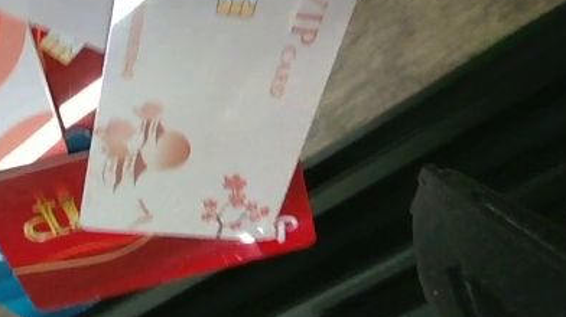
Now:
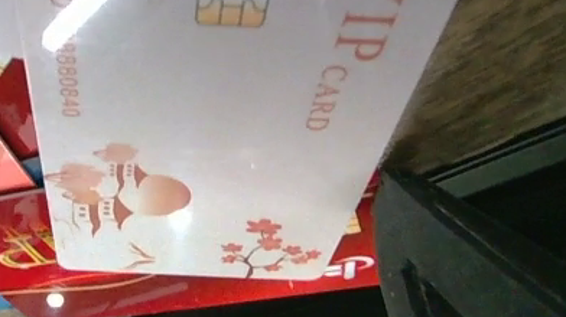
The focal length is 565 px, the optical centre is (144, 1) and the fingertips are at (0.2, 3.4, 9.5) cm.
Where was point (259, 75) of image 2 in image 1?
[247, 51]
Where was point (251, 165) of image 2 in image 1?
[233, 124]
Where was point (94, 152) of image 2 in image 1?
[134, 109]
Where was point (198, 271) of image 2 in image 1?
[183, 230]
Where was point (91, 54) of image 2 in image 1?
[151, 31]
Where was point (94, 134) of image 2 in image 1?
[138, 94]
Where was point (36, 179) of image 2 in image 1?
[69, 150]
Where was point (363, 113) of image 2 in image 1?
[303, 84]
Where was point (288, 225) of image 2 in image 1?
[251, 181]
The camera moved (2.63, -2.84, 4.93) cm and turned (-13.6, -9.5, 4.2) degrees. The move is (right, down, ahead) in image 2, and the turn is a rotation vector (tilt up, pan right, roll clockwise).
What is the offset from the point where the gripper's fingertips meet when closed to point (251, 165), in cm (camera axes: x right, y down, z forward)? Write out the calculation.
In image 1: (233, 124)
Lens distortion: small
Corrected for the turn = (233, 124) rotated by (13.6, 9.5, -4.2) degrees = (334, -20)
Shift in y = -20 - 165 = -185 px
Pixels from centre = -20 - 1 = -21 px
Depth = (focal length * move down - pixels from centre * move ahead) / shift = (565 * (-2.84) - (-21) * 4.93) / (-185) = (-1604.6 - (-103.53)) / (-185) = -1501.07 / (-185) = 8.1 cm
Right of the camera = (x - centre x) * depth / focal length = (251 - 144) * 8.1 / 565 = 1.5 cm
Down from the camera = (y - centre y) * depth / focal length = (165 - 1) * 8.1 / 565 = 2.4 cm
From the fingertips = (right, down, depth) - fingertips = (1.5, 2.4, 8.1) - (0.2, 3.4, 9.5) = (1.3, -1.0, -1.4) cm
Would closing now pinch that exact spot? maybe
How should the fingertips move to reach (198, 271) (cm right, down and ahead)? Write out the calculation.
In image 1: (183, 230)
Lens distortion: small
Corrected for the turn = (183, 230) rotated by (13.6, 9.5, -4.2) degrees = (285, 82)
Shift in y = 82 - 271 = -189 px
Pixels from centre = 82 - 1 = 81 px
Depth = (focal length * move down - pixels from centre * move ahead) / shift = (565 * (-2.84) - 81 * 4.93) / (-189) = (-1604.6 - 399.33) / (-189) = -2003.93 / (-189) = 10.6 cm
Right of the camera = (x - centre x) * depth / focal length = (198 - 144) * 10.6 / 565 = 1.0 cm
Down from the camera = (y - centre y) * depth / focal length = (271 - 1) * 10.6 / 565 = 5.1 cm
From the fingertips = (right, down, depth) - fingertips = (1.0, 5.1, 10.6) - (0.2, 3.4, 9.5) = (0.8, 1.7, 1.1) cm
Would closing now pinch that exact spot? no
